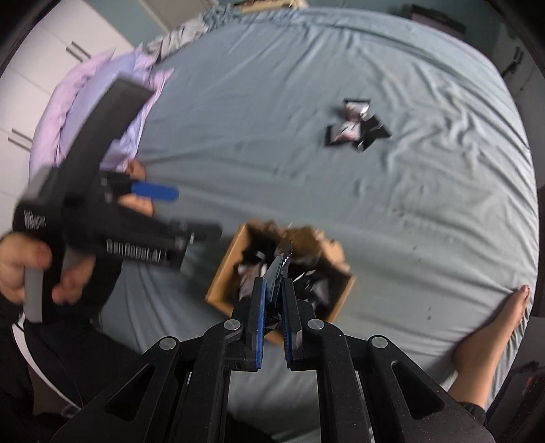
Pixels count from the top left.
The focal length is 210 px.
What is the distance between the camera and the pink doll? There isn't a pink doll in this view.
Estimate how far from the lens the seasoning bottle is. I can't spot any seasoning bottle.
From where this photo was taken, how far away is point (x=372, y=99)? 362 millimeters
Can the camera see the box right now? Yes
